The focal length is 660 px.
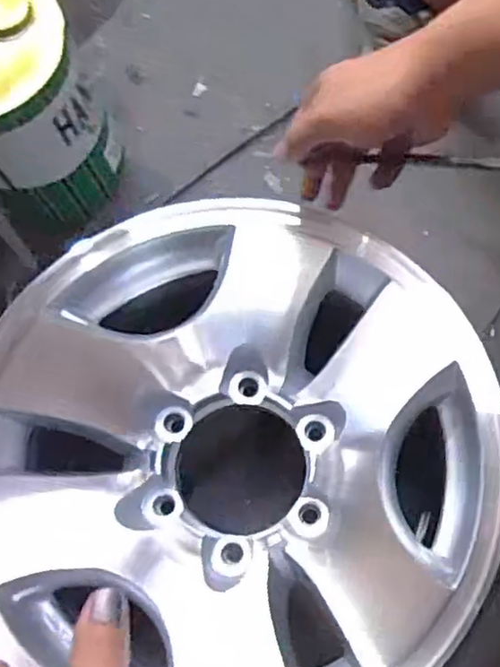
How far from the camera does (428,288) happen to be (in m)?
0.507

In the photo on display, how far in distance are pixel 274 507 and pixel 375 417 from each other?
18.9 cm

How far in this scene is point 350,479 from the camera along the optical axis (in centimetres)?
53.6

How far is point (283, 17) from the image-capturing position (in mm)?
872

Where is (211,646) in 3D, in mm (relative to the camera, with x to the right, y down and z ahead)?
(-26, 225, 469)

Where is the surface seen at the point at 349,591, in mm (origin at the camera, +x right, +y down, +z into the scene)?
(75, 193, 478)

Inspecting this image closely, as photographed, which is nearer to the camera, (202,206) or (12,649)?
(12,649)

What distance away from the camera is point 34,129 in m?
0.651

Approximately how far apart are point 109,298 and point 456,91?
12.40 inches

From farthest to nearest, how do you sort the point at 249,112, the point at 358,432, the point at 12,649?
the point at 249,112
the point at 358,432
the point at 12,649

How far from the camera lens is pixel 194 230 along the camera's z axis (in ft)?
1.808

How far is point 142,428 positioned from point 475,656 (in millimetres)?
352

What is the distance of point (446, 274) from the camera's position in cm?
75.0

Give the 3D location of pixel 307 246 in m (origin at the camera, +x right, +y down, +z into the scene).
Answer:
(0.049, -0.070, 0.541)

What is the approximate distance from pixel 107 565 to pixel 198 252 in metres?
0.255

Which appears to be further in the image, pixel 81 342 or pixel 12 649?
pixel 81 342

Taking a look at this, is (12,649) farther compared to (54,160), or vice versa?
(54,160)

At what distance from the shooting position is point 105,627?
0.283 meters

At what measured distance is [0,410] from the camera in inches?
20.61

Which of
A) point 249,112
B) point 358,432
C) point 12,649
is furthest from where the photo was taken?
point 249,112

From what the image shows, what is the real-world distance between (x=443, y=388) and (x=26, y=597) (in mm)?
344

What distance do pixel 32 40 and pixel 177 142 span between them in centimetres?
23.8

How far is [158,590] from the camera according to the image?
1.620 ft
